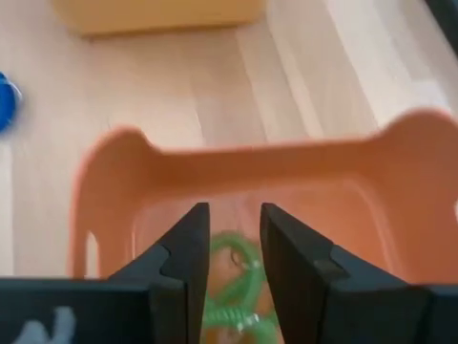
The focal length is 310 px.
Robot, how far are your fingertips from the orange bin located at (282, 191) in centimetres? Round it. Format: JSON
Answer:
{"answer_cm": 13}
